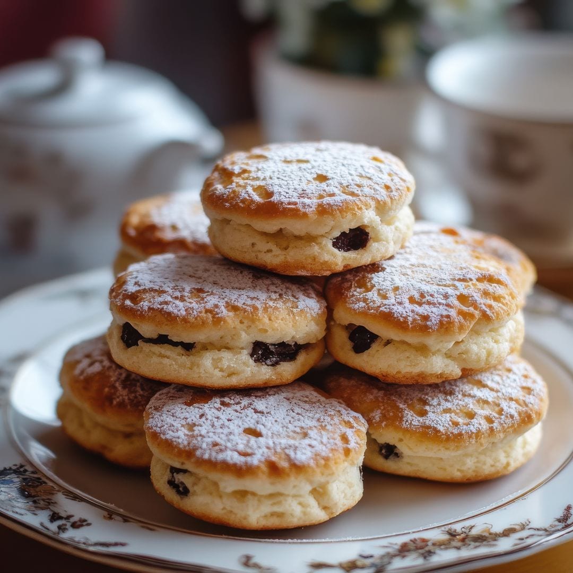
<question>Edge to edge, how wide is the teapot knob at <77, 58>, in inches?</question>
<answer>0.9 in or so.</answer>
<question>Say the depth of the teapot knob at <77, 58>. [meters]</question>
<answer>Maybe 0.609 m.</answer>
